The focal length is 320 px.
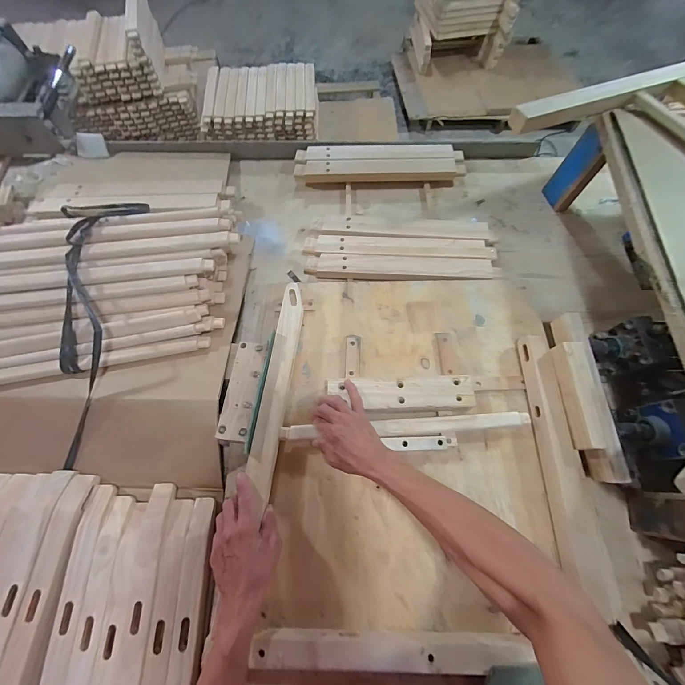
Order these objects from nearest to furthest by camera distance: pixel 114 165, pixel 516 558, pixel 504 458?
pixel 516 558, pixel 504 458, pixel 114 165

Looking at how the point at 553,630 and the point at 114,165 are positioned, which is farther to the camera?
the point at 114,165

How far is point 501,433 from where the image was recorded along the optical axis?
582 mm

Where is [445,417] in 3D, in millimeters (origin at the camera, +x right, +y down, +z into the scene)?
(177, 128, 559)

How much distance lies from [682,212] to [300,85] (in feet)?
5.530

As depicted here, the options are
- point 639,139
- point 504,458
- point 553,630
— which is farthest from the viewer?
point 639,139

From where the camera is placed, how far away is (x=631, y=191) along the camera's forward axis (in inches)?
22.48

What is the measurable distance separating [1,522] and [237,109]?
1.742 m

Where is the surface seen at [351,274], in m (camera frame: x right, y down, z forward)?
(0.020, -0.149, 0.705)

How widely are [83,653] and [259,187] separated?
931 mm

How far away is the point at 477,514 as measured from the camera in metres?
0.379

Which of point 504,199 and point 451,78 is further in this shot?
point 451,78

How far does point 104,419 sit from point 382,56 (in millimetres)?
2783

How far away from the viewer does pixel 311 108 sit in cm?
157.5

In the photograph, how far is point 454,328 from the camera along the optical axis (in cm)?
65.4

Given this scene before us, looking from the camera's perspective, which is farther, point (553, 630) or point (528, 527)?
point (528, 527)

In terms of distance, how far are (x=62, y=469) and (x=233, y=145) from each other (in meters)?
0.808

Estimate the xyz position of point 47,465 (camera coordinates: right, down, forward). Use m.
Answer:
(-0.502, 0.209, 0.552)

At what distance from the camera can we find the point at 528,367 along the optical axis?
0.593 m

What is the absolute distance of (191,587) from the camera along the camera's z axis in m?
0.477

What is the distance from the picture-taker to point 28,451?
1.804 ft

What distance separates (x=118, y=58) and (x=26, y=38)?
0.539 metres

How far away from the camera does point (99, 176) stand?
786 mm
